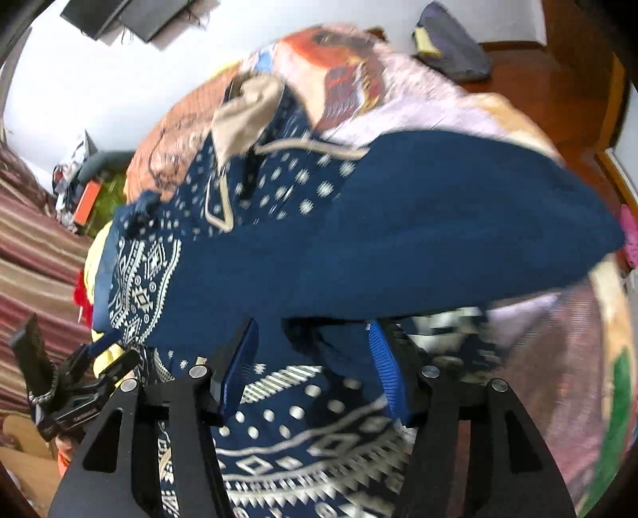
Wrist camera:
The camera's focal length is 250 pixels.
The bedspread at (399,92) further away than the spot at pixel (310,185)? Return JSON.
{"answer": true}
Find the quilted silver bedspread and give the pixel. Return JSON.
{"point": null}
